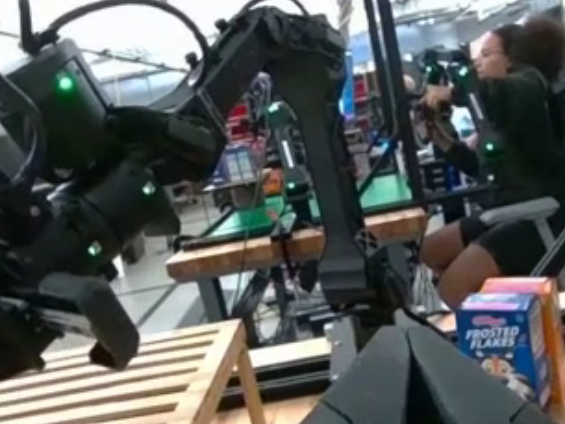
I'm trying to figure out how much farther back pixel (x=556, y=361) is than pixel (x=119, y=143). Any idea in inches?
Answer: 5.7 in.
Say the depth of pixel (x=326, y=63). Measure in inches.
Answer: 24.9 in.
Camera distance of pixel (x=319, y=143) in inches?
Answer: 26.2 in.
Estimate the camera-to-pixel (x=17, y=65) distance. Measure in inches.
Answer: 15.0 in.
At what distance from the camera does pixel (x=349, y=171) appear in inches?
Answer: 26.6 in.
